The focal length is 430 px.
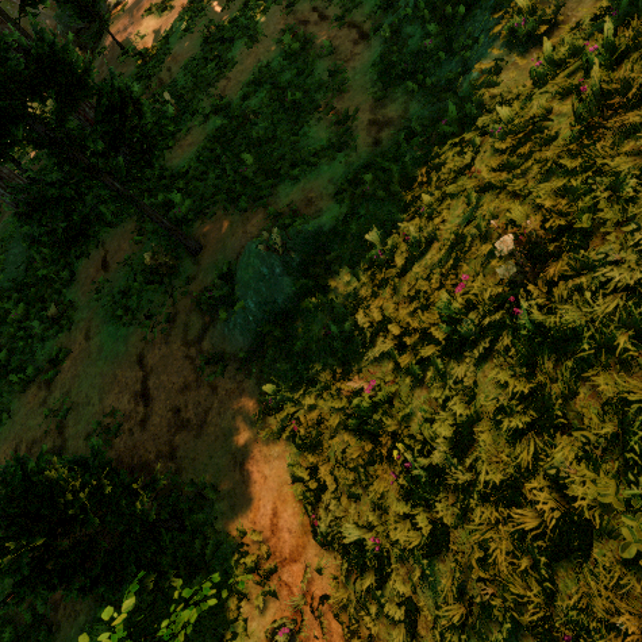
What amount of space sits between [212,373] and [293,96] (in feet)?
21.9

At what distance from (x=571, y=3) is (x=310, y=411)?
688 cm

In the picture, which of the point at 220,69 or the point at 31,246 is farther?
the point at 220,69

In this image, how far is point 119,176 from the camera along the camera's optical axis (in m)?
8.14

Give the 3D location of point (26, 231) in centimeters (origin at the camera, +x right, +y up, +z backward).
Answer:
(-550, 169, -827)

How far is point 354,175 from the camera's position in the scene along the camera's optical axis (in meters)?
7.85

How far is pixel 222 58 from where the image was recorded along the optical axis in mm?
13233

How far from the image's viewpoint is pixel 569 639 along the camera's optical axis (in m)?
2.45

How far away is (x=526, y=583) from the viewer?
308 centimetres

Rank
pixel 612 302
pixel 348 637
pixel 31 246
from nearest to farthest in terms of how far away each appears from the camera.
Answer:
pixel 612 302 < pixel 348 637 < pixel 31 246

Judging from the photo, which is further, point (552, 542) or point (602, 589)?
point (552, 542)

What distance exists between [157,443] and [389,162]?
6391mm

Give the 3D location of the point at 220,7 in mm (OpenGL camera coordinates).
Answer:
(-3585, 11317, -15164)

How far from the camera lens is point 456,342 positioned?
4.68 metres

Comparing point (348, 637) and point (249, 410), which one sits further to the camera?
point (249, 410)

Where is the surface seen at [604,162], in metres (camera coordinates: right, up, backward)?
(2.41, 1.34, -3.49)

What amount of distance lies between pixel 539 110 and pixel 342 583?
6183 mm

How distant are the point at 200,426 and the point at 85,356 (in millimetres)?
3876

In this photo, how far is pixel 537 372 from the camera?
3440 millimetres

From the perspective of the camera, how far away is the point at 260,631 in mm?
5906

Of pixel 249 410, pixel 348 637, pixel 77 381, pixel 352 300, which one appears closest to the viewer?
pixel 348 637

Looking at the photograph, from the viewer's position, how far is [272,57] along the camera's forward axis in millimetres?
11914

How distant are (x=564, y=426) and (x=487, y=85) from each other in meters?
5.45
